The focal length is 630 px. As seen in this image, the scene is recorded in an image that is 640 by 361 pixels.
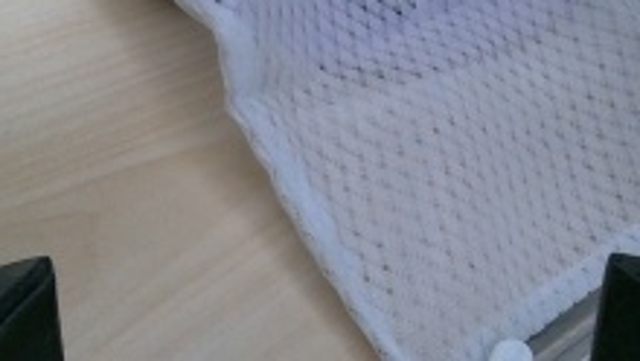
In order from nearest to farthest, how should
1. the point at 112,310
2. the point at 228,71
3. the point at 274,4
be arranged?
the point at 112,310 → the point at 228,71 → the point at 274,4

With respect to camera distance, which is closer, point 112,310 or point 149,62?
point 112,310

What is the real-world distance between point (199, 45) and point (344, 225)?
0.09 meters

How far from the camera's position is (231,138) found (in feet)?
0.67

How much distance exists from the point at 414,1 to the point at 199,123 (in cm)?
9.7

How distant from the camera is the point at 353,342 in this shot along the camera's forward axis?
173 mm

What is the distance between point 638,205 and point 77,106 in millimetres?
188

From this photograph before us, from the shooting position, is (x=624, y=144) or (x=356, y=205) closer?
(x=356, y=205)

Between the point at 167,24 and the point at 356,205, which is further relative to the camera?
the point at 167,24

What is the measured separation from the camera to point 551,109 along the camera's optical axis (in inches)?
9.38

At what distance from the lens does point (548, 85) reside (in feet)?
0.80

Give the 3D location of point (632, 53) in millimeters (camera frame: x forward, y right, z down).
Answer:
(258, 119, -48)

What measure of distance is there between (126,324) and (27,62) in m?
0.10

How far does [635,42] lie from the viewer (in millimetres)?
263

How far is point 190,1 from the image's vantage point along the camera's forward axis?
7.66 inches

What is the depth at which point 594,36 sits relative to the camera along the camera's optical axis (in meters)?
0.26

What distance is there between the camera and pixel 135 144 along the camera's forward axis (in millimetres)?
192

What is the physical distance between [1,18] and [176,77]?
6.1 cm

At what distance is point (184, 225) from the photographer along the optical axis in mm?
180

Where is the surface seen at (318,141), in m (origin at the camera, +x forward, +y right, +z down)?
(0.201, -0.001, -0.012)

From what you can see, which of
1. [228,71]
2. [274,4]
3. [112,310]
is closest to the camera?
[112,310]

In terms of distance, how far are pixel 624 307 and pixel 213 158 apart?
13.2 centimetres

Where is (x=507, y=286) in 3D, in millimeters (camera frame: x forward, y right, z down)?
(192, 56, 32)
